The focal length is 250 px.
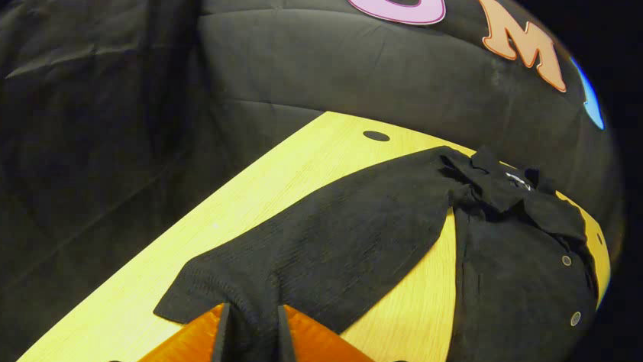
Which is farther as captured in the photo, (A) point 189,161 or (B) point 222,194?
(A) point 189,161

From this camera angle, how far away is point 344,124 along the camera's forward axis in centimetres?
51.2

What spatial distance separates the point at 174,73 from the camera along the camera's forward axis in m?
0.483

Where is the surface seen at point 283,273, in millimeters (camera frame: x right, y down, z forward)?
(-22, 67, 144)

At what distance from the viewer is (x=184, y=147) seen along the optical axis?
0.568 m

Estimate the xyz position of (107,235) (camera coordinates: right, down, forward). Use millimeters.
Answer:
(-454, 123, 356)

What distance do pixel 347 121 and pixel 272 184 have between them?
1.154 feet

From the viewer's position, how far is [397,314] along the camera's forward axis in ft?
0.430

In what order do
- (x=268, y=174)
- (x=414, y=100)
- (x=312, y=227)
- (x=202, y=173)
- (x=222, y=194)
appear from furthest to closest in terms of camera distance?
1. (x=202, y=173)
2. (x=414, y=100)
3. (x=268, y=174)
4. (x=222, y=194)
5. (x=312, y=227)

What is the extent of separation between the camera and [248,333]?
0.330 ft

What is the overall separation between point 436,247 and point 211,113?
0.696 m

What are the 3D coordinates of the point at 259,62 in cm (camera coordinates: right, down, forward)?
(-14.3, -37.3, 57.4)

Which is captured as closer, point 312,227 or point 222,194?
point 312,227

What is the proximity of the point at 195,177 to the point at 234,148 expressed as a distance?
161 mm

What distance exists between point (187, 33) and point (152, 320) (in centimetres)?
73.4

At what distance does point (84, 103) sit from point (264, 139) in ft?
1.619

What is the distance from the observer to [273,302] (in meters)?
0.121

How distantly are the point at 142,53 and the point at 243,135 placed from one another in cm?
40.2

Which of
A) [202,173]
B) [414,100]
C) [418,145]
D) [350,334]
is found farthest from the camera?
[202,173]

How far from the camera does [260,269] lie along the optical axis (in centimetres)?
14.2

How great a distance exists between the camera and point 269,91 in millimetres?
611

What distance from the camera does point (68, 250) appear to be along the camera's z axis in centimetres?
25.6
